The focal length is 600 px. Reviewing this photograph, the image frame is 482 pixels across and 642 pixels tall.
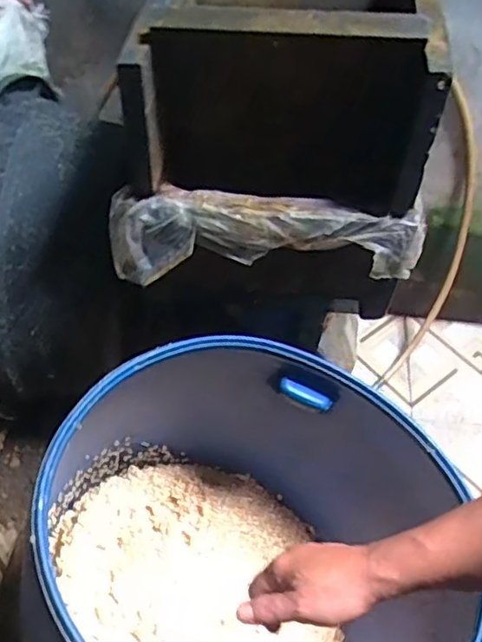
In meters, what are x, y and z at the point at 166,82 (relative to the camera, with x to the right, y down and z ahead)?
(-0.098, -0.306, 0.795)

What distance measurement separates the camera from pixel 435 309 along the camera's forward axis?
1806 millimetres

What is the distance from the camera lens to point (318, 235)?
0.814 meters

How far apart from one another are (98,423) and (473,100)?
3.197 feet

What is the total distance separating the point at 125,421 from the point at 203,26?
0.630m

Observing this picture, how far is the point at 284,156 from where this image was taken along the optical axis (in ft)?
2.937

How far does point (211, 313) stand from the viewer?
1074 millimetres

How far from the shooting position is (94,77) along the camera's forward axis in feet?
4.342

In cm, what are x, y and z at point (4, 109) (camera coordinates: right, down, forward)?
(-42.9, -38.1, 108.2)

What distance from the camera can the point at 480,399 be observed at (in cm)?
170.8

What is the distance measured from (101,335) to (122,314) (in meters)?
0.067

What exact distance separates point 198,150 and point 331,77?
9.00 inches

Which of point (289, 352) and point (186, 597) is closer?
point (289, 352)

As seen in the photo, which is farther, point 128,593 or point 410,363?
point 410,363

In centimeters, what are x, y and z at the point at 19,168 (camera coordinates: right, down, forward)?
(-38.7, -26.4, 103.6)

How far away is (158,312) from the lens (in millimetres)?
1075

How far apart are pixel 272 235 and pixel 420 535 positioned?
0.446 meters

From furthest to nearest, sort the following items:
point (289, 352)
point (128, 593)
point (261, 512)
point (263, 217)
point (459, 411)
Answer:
point (459, 411)
point (261, 512)
point (128, 593)
point (289, 352)
point (263, 217)

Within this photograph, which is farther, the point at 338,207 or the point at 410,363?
the point at 410,363

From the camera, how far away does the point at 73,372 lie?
3.789 feet

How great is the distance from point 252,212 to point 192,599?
0.724 metres

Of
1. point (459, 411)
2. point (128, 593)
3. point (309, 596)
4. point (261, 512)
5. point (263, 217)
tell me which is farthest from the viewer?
point (459, 411)

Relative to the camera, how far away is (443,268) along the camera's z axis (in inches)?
66.86
